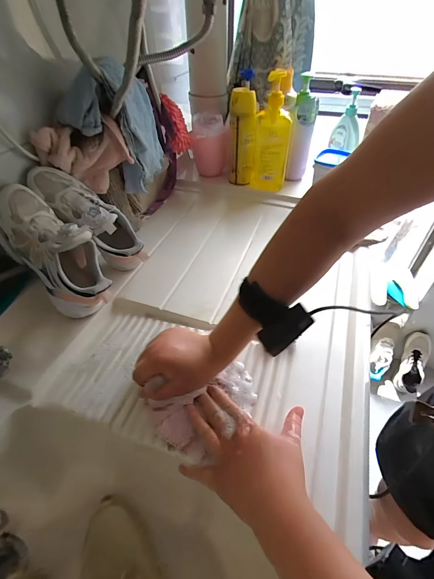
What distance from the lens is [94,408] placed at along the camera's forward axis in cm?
43.3

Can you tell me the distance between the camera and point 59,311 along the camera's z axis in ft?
1.656

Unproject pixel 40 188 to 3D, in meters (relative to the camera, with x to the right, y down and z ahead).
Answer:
(-0.302, -0.172, 0.515)

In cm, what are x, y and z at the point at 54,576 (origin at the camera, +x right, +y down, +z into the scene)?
(-24.8, 43.6, 45.9)

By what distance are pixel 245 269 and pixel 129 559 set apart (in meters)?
0.508

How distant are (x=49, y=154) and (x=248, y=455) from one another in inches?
22.08

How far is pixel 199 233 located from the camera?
29.30 inches

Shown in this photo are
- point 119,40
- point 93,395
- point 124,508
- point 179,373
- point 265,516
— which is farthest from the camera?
point 119,40

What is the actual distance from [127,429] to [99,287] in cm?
21.3

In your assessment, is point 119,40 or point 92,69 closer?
point 92,69

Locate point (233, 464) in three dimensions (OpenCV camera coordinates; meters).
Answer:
(0.018, 0.190, 0.327)

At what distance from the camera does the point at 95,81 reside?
1.622 ft

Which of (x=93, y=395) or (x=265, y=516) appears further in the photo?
(x=93, y=395)

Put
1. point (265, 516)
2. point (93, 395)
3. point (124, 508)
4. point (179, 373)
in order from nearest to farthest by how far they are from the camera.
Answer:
point (265, 516), point (179, 373), point (93, 395), point (124, 508)

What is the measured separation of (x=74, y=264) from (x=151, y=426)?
0.301 m

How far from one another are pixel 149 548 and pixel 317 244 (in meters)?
0.523

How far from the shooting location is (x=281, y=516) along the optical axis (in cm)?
27.4

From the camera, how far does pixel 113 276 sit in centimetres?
61.0

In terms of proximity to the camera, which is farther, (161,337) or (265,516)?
(161,337)

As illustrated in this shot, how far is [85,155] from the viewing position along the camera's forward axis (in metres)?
0.559

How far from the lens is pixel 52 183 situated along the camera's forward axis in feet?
1.716

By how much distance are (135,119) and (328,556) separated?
0.658 metres

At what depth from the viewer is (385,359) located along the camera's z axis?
1316 mm
